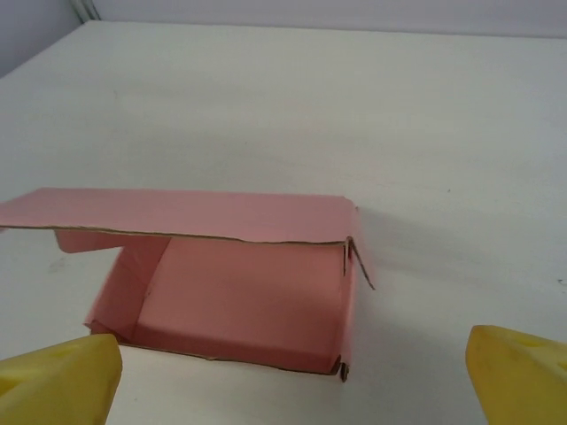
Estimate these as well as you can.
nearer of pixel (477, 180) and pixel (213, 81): Pixel (477, 180).
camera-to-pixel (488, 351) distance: 3.3 inches.
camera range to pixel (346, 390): 7.6 inches.
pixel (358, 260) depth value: 9.5 inches.
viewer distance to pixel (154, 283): 9.9 inches.
